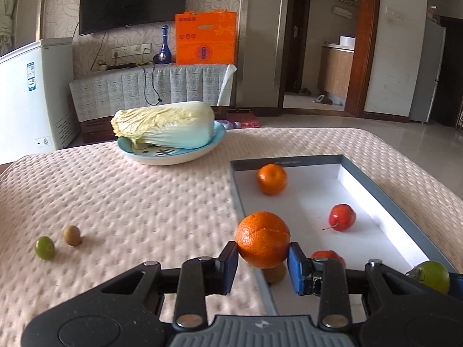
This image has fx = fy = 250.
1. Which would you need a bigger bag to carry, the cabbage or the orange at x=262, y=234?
The cabbage.
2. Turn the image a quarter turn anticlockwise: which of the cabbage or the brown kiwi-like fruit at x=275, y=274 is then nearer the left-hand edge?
The cabbage.
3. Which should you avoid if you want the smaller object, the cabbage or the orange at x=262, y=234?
The cabbage.
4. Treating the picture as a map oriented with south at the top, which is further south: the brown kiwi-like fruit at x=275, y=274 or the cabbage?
The cabbage.
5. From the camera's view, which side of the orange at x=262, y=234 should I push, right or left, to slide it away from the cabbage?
Left.
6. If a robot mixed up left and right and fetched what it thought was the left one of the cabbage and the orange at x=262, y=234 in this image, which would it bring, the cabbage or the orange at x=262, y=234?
The orange.
